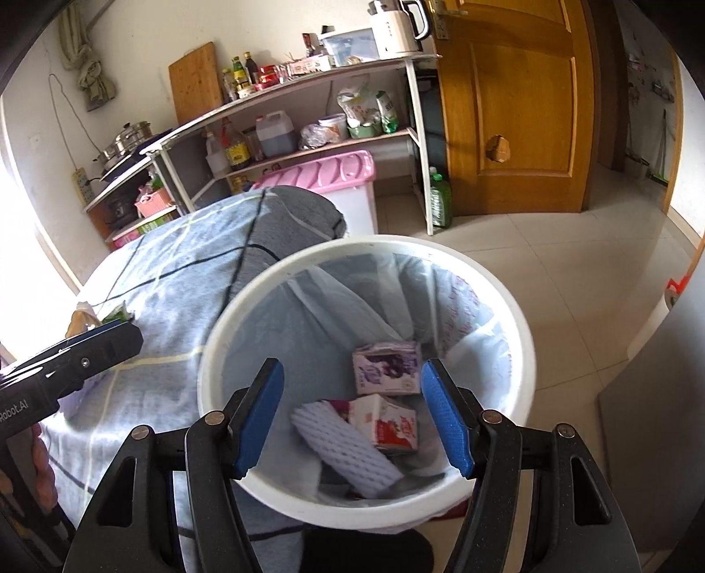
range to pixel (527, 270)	33.6 inches
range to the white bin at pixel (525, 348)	5.9 inches
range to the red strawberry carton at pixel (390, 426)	9.0 inches
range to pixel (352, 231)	41.0 inches
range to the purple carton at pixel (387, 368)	11.2 inches
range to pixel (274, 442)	7.6 inches
